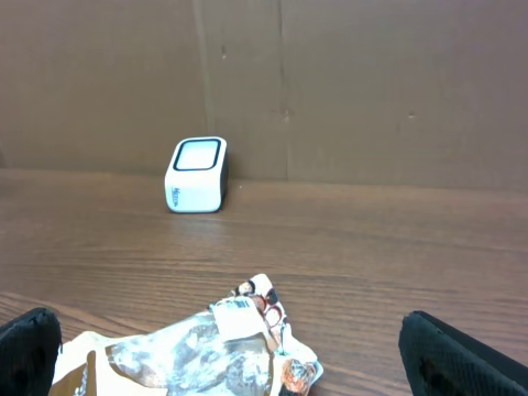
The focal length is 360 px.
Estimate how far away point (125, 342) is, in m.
0.298
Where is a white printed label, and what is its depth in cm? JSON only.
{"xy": [239, 318], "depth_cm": 30.9}
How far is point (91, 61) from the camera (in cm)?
70.8
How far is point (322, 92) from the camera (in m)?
0.564
